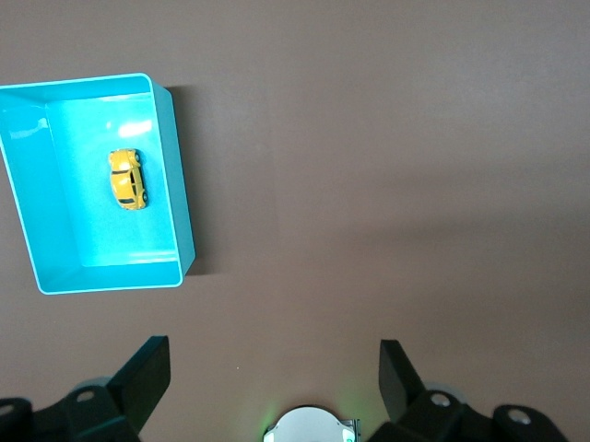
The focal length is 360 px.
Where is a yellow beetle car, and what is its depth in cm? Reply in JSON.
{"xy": [130, 193], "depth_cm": 60.3}
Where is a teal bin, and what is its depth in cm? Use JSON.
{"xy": [88, 244], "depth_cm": 66.1}
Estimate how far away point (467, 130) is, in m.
0.598
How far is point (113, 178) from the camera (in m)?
0.597
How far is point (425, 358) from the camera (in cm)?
70.0
